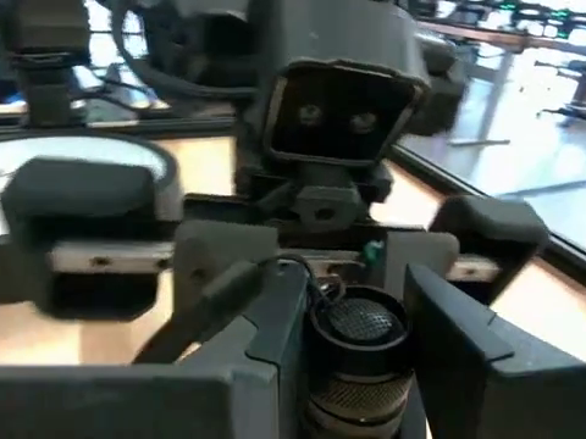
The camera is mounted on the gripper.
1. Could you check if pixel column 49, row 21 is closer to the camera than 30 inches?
yes
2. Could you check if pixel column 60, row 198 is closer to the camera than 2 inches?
no
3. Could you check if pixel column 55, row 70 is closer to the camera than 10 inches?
no
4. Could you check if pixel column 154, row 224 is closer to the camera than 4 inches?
no
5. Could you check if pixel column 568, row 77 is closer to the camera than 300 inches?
yes
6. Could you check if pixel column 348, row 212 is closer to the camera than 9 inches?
yes
